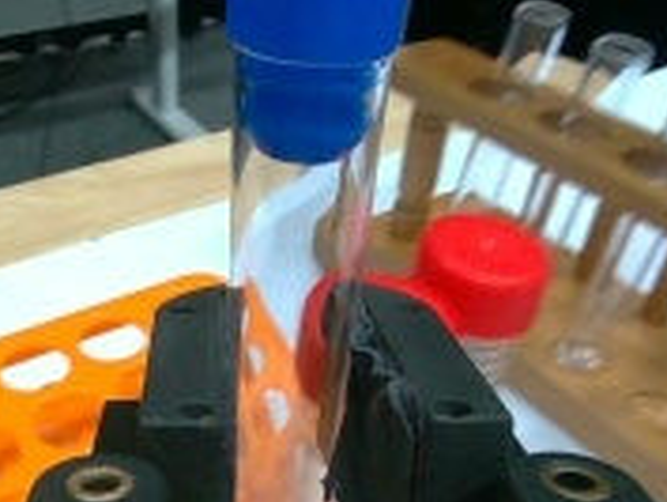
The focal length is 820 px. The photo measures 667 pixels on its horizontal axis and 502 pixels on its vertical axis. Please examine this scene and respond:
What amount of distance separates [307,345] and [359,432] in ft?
0.06

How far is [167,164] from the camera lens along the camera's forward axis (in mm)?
442

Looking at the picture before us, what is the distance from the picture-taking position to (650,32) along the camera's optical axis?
1206 millimetres

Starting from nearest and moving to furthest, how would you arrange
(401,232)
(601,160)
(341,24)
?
(341,24) < (601,160) < (401,232)

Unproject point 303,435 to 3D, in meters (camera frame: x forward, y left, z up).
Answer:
(0.078, 0.003, -0.018)

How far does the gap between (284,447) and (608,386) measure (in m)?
0.21

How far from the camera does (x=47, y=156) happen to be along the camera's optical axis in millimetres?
1700

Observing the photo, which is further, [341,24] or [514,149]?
[514,149]

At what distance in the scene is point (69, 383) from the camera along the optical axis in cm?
19.7

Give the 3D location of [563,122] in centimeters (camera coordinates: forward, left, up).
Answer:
(26.3, -6.7, 3.8)

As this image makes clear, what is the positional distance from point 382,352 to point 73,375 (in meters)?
0.13

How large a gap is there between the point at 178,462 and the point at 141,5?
1.79 m

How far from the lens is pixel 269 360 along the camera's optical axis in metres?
0.07

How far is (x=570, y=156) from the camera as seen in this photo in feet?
0.81

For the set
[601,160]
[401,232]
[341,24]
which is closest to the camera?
[341,24]

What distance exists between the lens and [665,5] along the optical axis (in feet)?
3.88

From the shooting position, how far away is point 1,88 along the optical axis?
195.6 cm

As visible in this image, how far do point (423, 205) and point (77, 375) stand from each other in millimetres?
167

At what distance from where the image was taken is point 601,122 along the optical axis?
0.26 metres

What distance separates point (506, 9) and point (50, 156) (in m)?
0.94

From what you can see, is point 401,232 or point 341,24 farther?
point 401,232

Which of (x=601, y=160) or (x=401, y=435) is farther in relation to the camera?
(x=601, y=160)

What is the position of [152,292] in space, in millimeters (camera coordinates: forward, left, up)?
(230, 52, -12)
